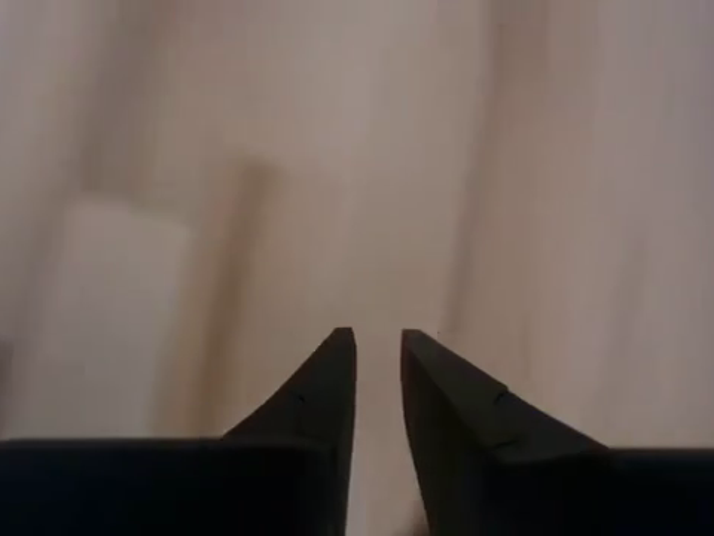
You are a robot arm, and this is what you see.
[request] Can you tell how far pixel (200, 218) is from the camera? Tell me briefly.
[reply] Close to 0.164 meters.
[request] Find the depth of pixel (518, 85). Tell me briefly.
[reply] Approximately 0.189 meters.
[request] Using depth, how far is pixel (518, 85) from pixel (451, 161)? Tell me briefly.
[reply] It's about 0.042 meters.
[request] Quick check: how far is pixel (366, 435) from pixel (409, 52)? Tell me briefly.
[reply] Estimated: 0.142 meters.
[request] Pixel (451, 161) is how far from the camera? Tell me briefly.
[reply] 0.182 meters or so.
